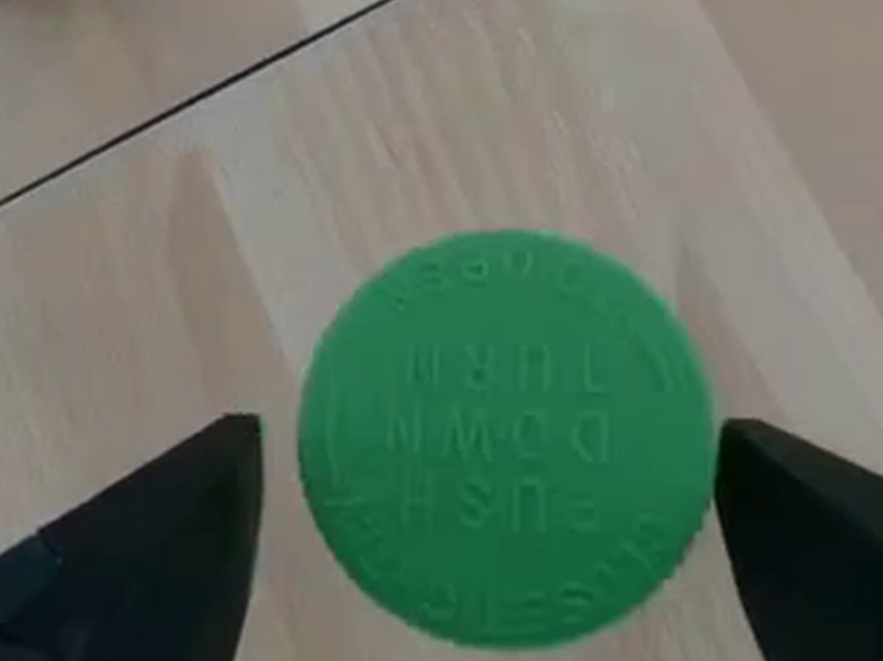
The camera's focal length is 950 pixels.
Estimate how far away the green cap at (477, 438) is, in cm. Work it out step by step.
Physical size ~ 4.4 cm
Edges: (299, 438), (714, 438)
Size in the image = 714 - 299 = 415 px
Depth = focal length * physical size / size in the image = 950 * 4.4 / 415 = 10.1 cm
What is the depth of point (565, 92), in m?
0.204
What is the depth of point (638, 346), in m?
0.101
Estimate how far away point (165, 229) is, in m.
0.213
